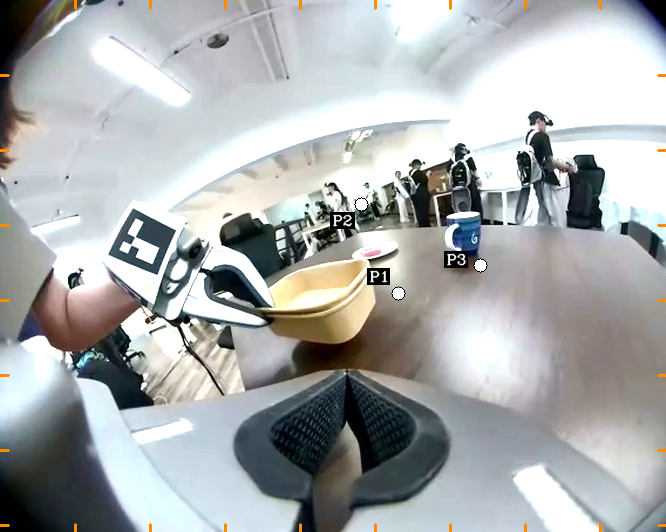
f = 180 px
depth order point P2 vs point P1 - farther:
point P2
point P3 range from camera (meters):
0.30
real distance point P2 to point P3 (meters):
5.16
